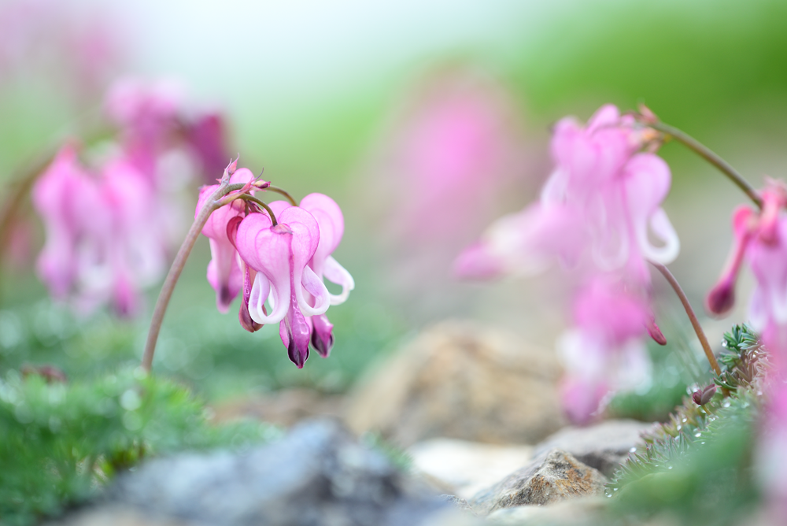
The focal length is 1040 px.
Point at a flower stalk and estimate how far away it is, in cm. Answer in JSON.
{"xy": [181, 264], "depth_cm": 14.5}
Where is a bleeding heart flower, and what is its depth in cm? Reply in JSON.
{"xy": [284, 274], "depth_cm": 13.9}
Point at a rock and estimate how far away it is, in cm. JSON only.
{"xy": [460, 389], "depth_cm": 23.7}
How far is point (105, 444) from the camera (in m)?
0.135
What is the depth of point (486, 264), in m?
0.203
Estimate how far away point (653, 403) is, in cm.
20.5
